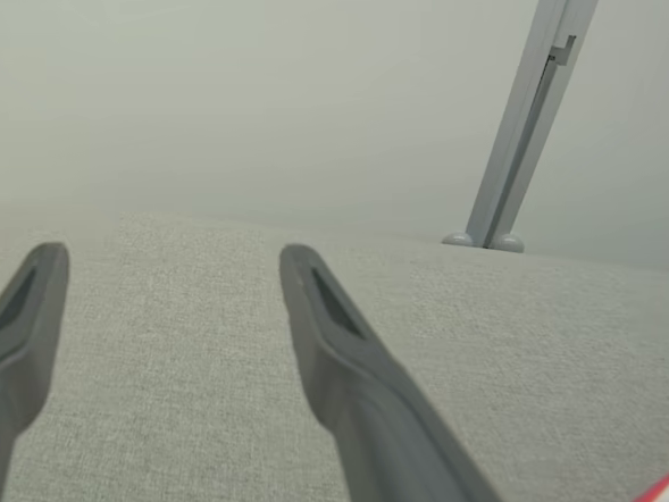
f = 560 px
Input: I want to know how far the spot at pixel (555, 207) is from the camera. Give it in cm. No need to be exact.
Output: 83 cm
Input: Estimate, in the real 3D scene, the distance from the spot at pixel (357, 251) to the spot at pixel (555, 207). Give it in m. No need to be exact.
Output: 0.46 m
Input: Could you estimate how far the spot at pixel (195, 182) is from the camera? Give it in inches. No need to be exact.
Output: 30 in
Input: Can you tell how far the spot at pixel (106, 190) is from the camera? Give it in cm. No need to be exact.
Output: 76 cm
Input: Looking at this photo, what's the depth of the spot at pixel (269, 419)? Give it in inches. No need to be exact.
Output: 11 in
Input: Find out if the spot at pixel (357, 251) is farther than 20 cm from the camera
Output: yes
